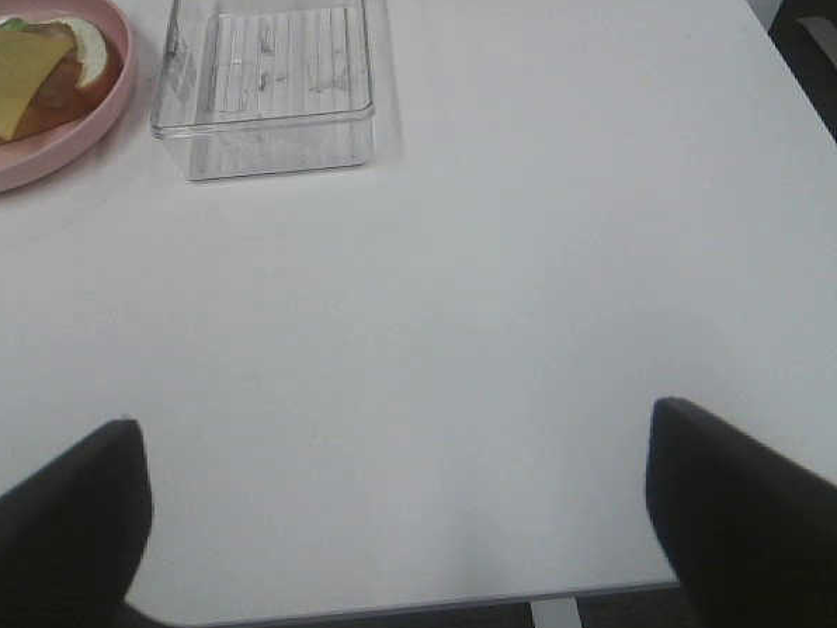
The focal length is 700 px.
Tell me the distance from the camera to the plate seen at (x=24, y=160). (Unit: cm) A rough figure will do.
43

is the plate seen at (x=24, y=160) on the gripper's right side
No

